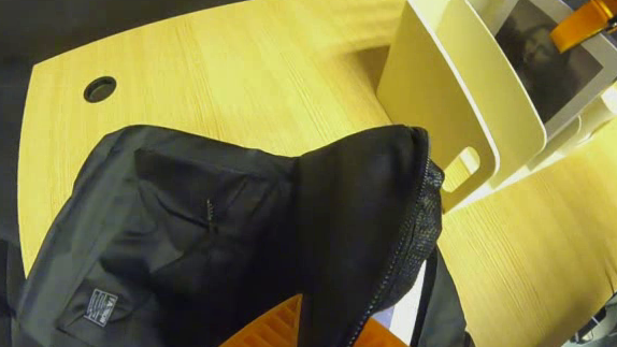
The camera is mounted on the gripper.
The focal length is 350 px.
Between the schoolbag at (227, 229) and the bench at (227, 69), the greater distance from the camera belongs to the bench.
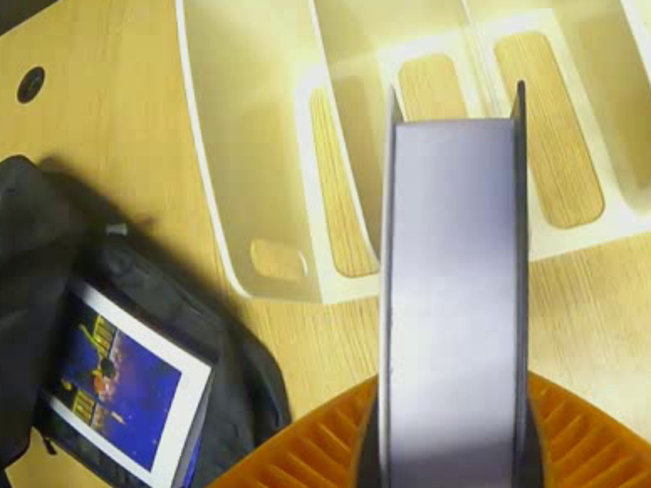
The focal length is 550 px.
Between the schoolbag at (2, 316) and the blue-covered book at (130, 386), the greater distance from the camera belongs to the blue-covered book.
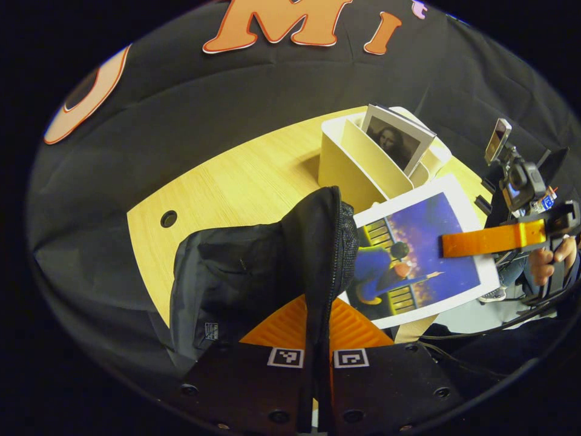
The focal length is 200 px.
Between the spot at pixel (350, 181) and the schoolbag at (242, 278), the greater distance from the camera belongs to the spot at pixel (350, 181).
